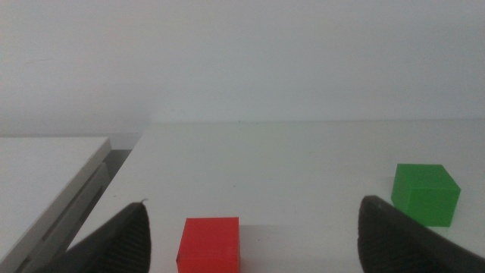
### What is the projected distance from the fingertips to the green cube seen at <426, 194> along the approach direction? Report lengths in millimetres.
215

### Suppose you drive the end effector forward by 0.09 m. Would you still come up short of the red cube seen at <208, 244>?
Yes

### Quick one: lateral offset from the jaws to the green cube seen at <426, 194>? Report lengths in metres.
0.191 right

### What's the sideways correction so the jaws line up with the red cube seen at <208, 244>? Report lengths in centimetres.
3.1 left

